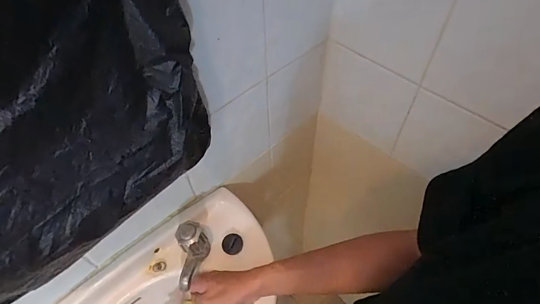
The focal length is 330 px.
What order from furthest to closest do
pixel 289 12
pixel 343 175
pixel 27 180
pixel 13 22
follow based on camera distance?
pixel 343 175 > pixel 289 12 > pixel 27 180 > pixel 13 22

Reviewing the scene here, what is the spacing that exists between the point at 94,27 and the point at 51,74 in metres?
0.056

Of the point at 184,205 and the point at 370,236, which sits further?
the point at 184,205

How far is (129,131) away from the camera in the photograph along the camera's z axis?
0.367m

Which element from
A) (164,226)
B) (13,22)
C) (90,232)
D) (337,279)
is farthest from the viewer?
(164,226)

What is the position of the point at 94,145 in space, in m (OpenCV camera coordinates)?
(-0.186, -0.007, 0.350)

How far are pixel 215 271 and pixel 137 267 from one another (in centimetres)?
13.7

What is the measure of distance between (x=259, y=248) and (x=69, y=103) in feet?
1.367

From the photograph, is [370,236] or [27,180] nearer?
[27,180]

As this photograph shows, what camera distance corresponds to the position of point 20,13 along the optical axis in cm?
24.6

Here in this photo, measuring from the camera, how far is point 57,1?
0.841ft

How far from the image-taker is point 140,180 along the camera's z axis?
39.7cm

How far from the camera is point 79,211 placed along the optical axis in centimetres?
36.6

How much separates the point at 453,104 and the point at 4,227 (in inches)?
23.76

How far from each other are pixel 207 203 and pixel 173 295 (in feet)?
0.629

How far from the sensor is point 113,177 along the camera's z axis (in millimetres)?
378

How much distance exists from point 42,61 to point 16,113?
0.051 m

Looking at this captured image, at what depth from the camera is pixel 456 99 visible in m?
0.524

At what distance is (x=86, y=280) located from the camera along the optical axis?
55.0 centimetres

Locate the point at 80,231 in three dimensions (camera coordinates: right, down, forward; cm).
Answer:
(-21.4, 9.0, 37.4)

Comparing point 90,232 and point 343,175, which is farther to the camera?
point 343,175

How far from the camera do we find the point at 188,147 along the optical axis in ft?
1.458

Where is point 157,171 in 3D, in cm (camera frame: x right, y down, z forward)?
(-13.7, 2.3, 40.3)
